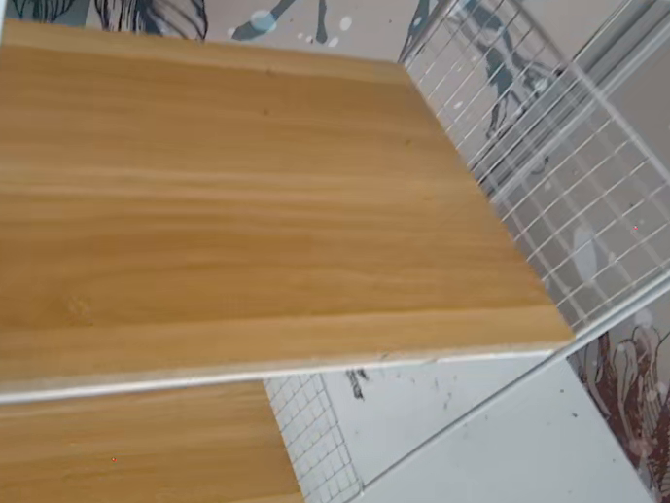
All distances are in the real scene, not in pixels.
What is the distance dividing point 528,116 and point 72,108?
0.72 m

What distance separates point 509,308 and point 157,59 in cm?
20.7

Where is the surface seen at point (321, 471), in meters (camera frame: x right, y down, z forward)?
(-0.014, 0.169, 0.555)

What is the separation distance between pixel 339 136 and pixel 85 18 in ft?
0.98

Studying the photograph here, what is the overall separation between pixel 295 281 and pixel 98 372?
10.2 cm

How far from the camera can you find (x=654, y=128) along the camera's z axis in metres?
0.83

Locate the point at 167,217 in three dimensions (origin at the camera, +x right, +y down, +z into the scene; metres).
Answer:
(-0.071, -0.014, 0.276)

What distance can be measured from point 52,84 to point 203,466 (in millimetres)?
296

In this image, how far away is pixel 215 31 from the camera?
0.62m

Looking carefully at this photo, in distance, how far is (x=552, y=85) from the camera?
894mm

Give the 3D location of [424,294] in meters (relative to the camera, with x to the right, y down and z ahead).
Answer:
(0.036, 0.019, 0.329)

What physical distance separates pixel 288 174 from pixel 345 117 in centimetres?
6.9

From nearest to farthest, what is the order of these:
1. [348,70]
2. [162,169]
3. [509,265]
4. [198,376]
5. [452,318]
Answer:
[198,376]
[162,169]
[452,318]
[509,265]
[348,70]

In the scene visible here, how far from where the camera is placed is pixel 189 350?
24.3cm

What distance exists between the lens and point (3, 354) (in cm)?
20.1

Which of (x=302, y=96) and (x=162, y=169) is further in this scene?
(x=302, y=96)

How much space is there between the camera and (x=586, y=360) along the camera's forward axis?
2.890 feet

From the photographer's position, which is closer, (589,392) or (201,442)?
(201,442)

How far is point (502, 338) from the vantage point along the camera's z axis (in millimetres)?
338

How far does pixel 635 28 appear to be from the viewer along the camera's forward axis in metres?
0.83

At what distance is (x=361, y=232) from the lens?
1.096ft

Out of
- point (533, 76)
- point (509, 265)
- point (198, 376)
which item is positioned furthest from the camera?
point (533, 76)
